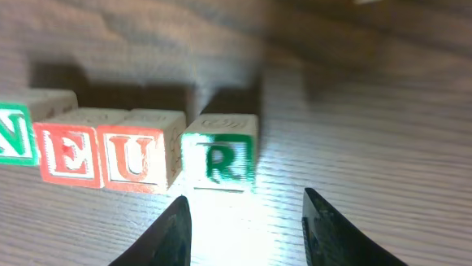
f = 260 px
Operator: how far should the hand go to the side and up or down to be in front of the cube at (x=12, y=110)
Report lengths in centimetres. A rough figure will do.
Robot: 10 cm left, then 3 cm up
Operator: Along the gripper's forward direction, how far do the fingertips have left to the cube at (x=12, y=110), in centimetres? A rough figure will do.
Robot: 3 cm
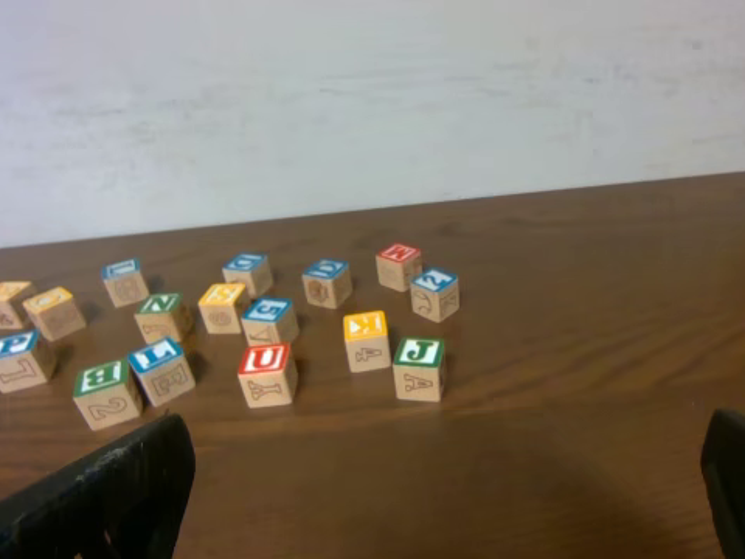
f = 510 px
Operator: Along the gripper's forward direction, how far do the fingertips have left to the yellow-faced cube at (x=224, y=300), in centimetres? A rough figure will do.
Robot: 28 cm
